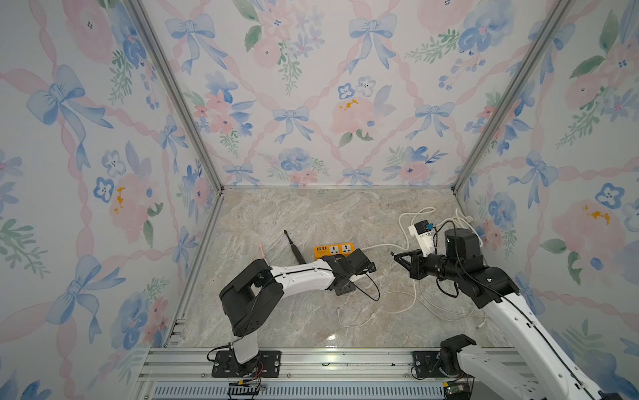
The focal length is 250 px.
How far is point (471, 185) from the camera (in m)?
1.16
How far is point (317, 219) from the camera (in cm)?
111.2
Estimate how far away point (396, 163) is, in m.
1.17
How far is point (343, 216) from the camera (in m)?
1.12
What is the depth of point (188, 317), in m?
0.85
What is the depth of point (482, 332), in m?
0.82
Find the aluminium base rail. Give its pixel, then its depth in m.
(404, 374), 0.742 m
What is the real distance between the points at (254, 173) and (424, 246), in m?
0.86
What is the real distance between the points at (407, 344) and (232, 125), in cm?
103.0
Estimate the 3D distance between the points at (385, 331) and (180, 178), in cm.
93.5
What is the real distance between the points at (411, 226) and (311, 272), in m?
0.30
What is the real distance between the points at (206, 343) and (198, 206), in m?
0.56
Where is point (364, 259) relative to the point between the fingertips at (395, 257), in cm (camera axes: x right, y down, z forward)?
-9.8, 0.0, -3.3
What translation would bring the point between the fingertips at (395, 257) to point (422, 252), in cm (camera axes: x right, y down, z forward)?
4.4, -3.0, -9.1
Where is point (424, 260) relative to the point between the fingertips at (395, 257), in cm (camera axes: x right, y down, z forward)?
4.9, -0.9, -9.4
